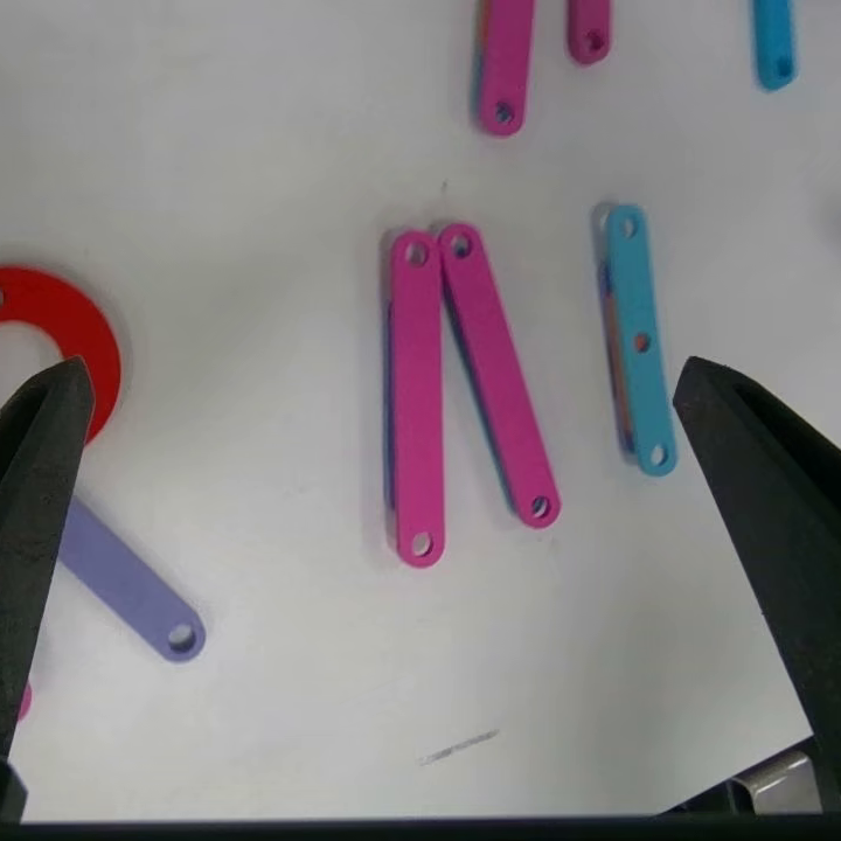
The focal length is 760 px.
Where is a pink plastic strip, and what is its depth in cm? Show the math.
Location: (465, 261)
Opposite edges: (453, 226), (542, 527)
Apparent span = √((542 − 453)² + (527 − 226)²) = 314 px
Real span ≈ 12.9 cm
Depth = focal length × real span / apparent span = 760 × 12.9 / 314 = 31.2 cm
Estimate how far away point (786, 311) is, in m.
0.37
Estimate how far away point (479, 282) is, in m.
0.30
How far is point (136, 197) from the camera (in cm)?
26.4
